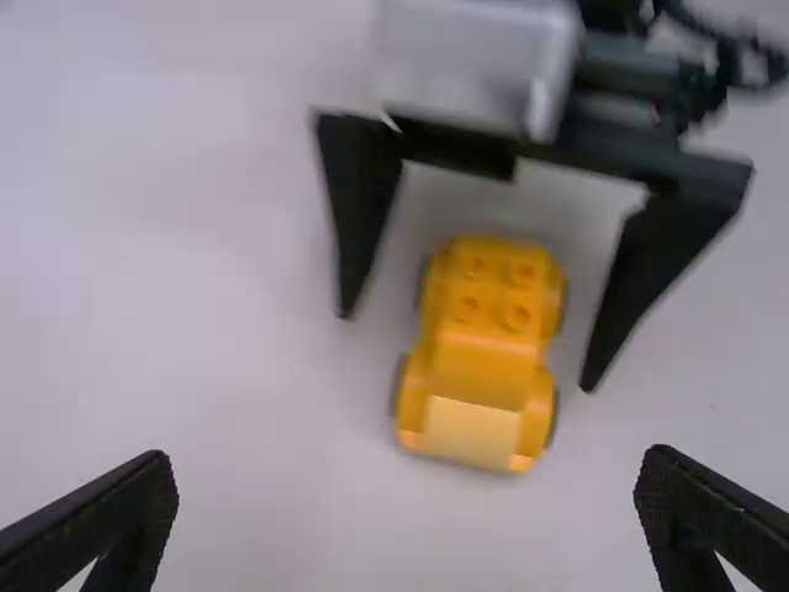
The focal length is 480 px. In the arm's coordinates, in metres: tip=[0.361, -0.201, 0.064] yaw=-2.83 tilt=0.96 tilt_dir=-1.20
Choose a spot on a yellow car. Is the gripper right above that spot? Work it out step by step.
Yellow car: pixel (481, 358)
Going straight down, the gripper lands at: (427, 519)
Error right in the image ~ 0.021 m
Error up in the image ~ 0.045 m
Image right, in the arm's axes = (cos(yaw), sin(yaw)) = (cos(-2.83), sin(-2.83)) = (-0.952, -0.307)
Image up, in the arm's axes = (-sin(yaw), cos(yaw)) = (0.307, -0.952)
Move = error right * image right + error up * image up = 0.021 * (-0.952, -0.307) + 0.045 * (0.307, -0.952) = (-0.006, -0.049) m
Goal = tip + move = (0.361, -0.201) + (-0.006, -0.049) = (0.355, -0.250) m
Length of the move = sqrt((-0.006)**2 + (-0.049)**2) = 0.049 m
Lined up (within 0.02 m)? 0.049 >= 0.02, so no
